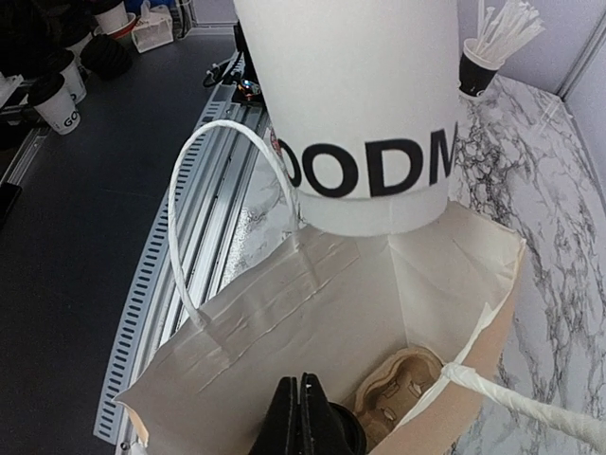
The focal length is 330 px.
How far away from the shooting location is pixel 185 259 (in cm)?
43.0

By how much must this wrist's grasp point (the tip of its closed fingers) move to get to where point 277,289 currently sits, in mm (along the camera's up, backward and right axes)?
(12, -105, -12)

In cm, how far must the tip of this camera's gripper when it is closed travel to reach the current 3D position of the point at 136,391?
11.0

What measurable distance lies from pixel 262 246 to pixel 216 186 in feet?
0.413

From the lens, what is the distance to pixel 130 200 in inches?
18.72

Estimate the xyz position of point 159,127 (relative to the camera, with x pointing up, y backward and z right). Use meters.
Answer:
(0.180, -0.548, -0.249)

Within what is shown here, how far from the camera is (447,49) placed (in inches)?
3.16

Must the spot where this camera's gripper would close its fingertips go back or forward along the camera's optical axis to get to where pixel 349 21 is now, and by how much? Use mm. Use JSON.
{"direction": "back", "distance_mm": 22}

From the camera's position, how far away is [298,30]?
3.06 inches

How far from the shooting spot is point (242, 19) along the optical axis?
0.090m

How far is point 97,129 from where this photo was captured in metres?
0.555

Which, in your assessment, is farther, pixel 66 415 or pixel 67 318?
pixel 67 318

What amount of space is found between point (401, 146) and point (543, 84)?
35.40 inches

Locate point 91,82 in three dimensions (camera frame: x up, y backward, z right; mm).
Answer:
(344, -632, -493)

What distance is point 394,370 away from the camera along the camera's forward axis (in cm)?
29.9

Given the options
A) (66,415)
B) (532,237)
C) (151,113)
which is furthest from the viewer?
(151,113)

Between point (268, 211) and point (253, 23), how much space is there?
37.7 centimetres

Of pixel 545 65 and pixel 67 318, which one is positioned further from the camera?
pixel 545 65

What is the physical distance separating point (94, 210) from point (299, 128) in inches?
19.52

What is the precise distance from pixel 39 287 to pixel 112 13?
619mm

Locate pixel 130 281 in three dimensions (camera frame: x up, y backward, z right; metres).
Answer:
(-0.078, -0.415, -0.232)

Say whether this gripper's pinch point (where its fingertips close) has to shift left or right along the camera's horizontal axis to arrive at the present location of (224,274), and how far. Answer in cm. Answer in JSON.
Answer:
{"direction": "left", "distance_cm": 9.3}

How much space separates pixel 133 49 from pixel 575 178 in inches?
41.70

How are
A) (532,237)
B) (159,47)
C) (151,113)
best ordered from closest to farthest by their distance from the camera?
(532,237), (151,113), (159,47)

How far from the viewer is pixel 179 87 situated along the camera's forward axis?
59.9 cm

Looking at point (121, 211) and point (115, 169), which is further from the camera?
point (115, 169)

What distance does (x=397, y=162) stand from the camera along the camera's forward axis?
0.310 ft
